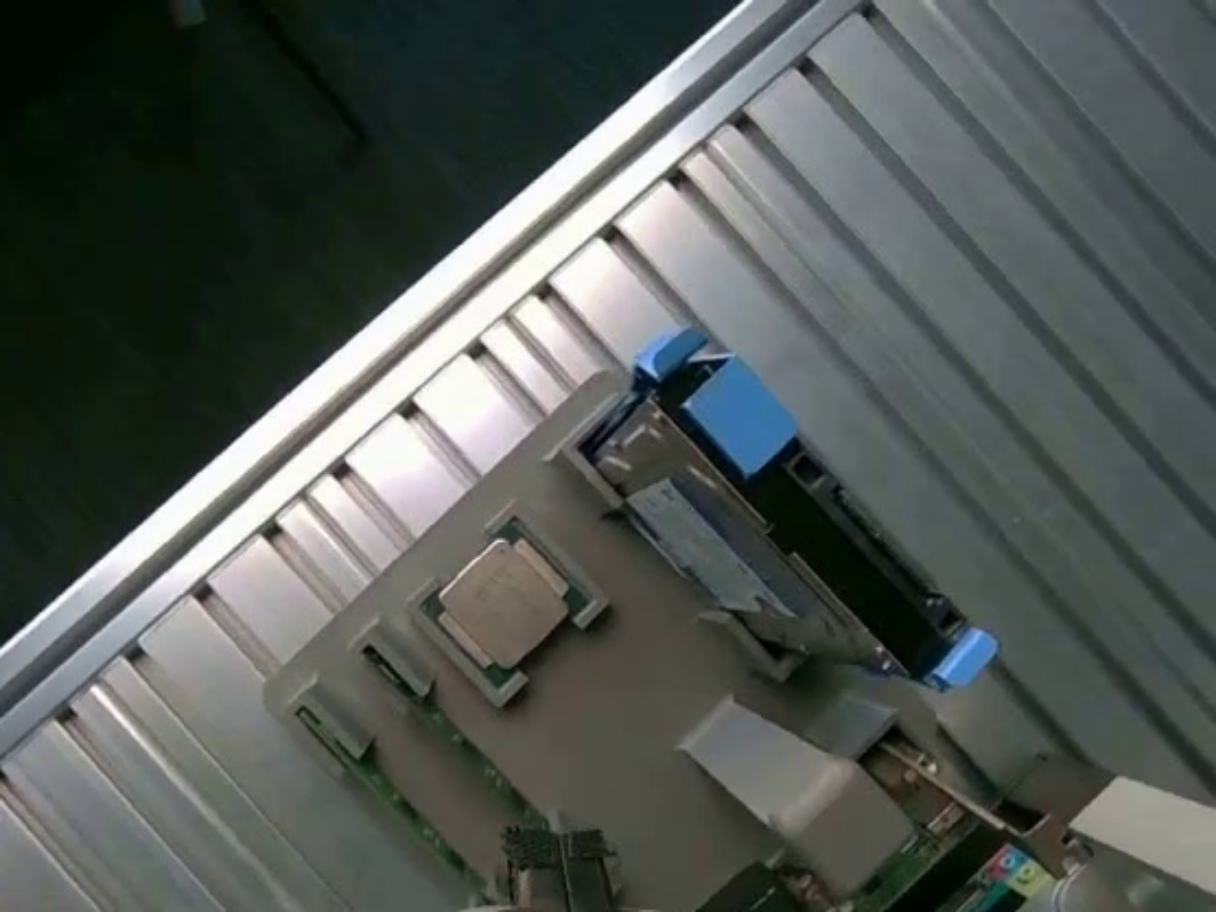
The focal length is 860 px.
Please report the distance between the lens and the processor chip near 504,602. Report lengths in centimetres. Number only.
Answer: 35.5
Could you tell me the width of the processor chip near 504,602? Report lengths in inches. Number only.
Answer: 2.0
